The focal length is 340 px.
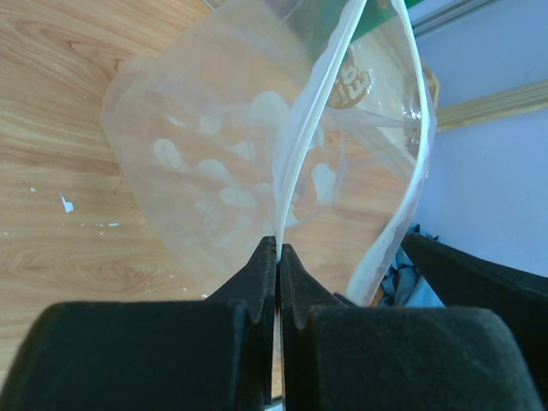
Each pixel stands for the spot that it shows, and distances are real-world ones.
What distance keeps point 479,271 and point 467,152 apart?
2.008 ft

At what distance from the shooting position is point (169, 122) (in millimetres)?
353

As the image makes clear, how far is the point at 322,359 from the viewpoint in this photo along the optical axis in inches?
1.28

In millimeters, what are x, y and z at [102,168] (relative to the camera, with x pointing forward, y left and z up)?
(315, 168, 38)

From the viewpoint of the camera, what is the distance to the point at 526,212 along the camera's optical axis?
602 millimetres

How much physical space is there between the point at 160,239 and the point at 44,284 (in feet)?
0.35

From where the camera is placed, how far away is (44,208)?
11.14 inches

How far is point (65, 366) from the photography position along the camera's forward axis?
31mm

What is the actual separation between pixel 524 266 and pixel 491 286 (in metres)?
0.55

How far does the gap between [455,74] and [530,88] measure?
21.1 cm

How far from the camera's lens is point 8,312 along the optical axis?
10.31 inches

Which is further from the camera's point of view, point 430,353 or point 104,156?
point 104,156

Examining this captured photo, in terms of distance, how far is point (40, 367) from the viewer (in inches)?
1.20

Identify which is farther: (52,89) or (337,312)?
(52,89)

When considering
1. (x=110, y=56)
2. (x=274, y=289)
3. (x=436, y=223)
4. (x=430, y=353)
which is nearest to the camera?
(x=430, y=353)

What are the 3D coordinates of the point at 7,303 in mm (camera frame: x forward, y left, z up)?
(262, 216, -75)

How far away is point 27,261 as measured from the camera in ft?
0.89
